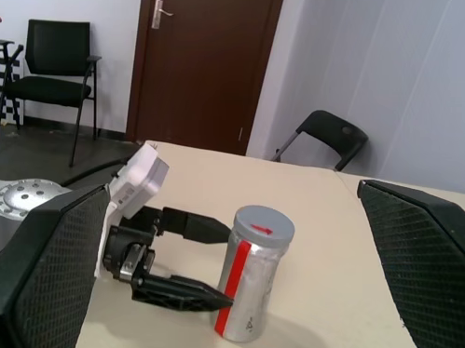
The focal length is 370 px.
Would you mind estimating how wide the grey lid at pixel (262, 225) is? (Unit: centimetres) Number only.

5.0

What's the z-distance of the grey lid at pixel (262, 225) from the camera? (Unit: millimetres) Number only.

302

